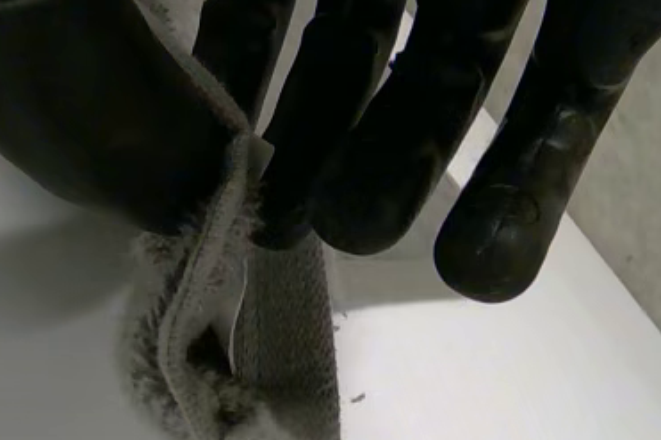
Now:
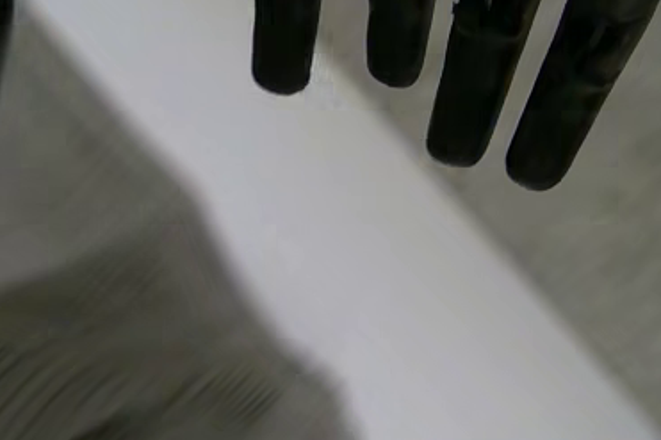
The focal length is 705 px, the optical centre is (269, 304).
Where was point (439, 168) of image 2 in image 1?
hidden
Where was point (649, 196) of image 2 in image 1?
out of view
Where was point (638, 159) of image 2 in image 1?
out of view
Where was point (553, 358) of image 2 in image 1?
out of view
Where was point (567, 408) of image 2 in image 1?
out of view
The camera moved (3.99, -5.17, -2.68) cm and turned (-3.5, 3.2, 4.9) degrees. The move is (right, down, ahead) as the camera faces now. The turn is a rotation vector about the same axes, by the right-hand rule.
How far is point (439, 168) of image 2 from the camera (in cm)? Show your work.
Match in image 1: hidden, so can't triangulate
Depth by eye: about 67.3 cm
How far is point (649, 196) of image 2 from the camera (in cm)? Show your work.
Match in image 1: out of view, so can't triangulate
Depth by eye: about 60.5 cm
